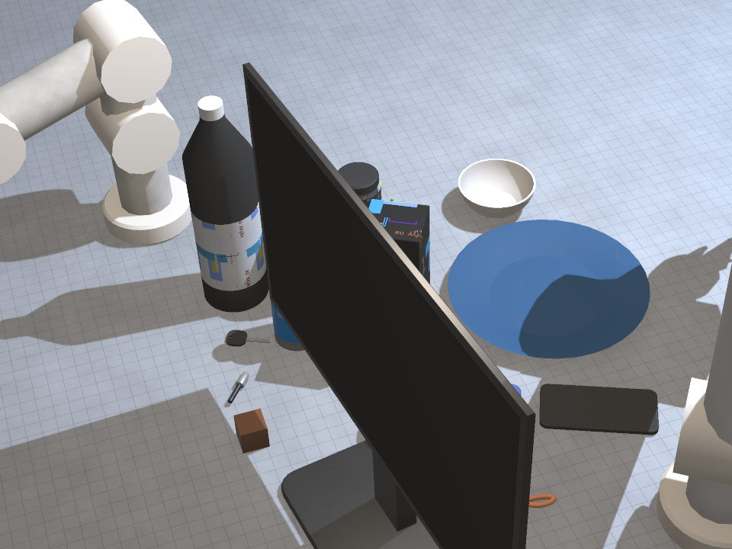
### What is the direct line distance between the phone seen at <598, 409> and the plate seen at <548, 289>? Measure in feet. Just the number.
0.7

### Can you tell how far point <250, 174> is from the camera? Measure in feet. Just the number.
5.5

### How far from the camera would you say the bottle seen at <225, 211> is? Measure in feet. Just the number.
5.6

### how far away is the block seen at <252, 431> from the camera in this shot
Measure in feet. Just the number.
5.3

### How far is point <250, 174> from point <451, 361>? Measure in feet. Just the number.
2.0

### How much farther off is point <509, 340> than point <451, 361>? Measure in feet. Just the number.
1.9

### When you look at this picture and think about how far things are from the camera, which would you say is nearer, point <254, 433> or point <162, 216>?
point <254, 433>

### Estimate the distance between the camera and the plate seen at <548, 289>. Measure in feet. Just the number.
6.0

